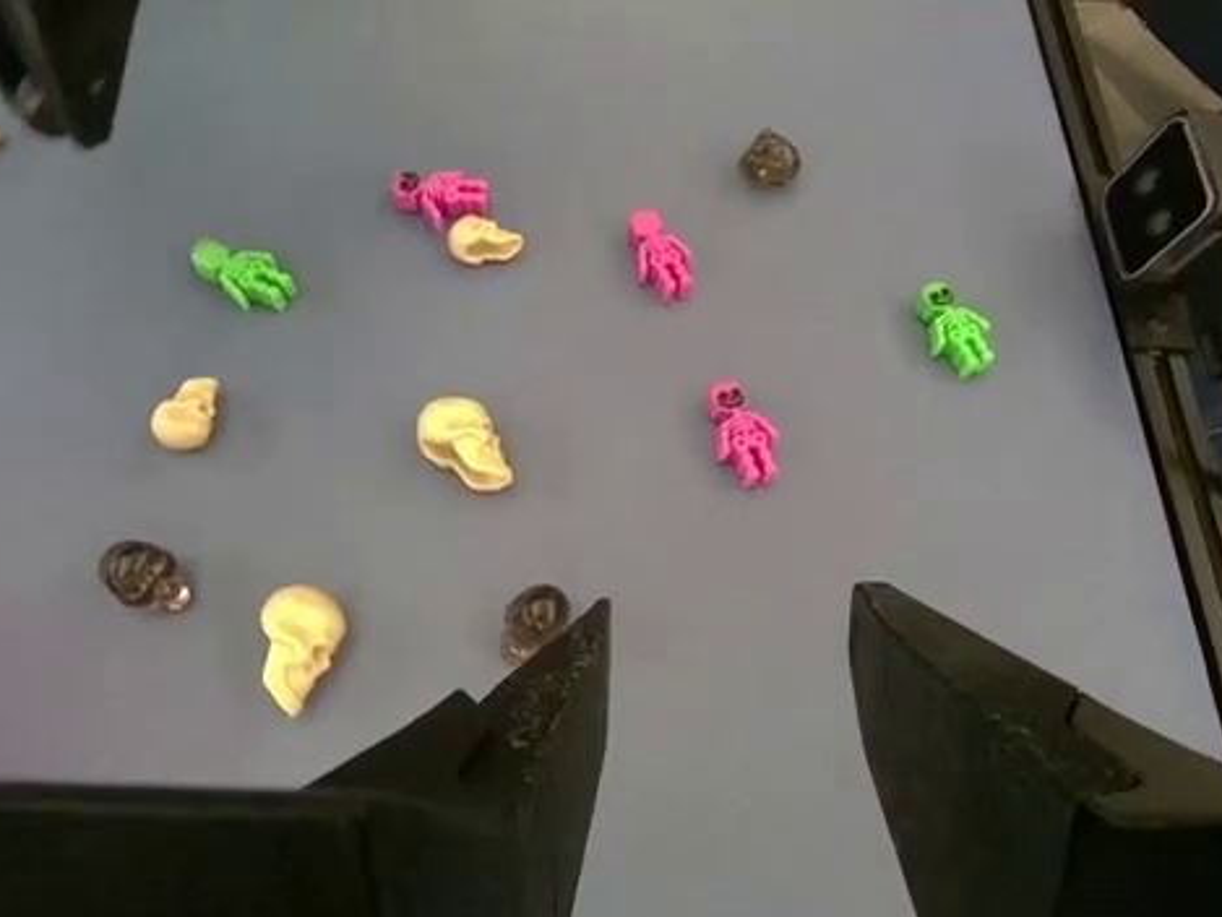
[request] To pick up the cream skull @ <303, 621>, how wide is it across? (Unit: mm)
[reply] 22mm
[request] Is it the cream skull @ <303, 621> or the pink trinket @ <449, 194> that's closer to the camera?
[reply] The cream skull
[request] From the camera, how far is the pink skeleton @ <743, 433>? (Unit: mm)
[reply] 265mm
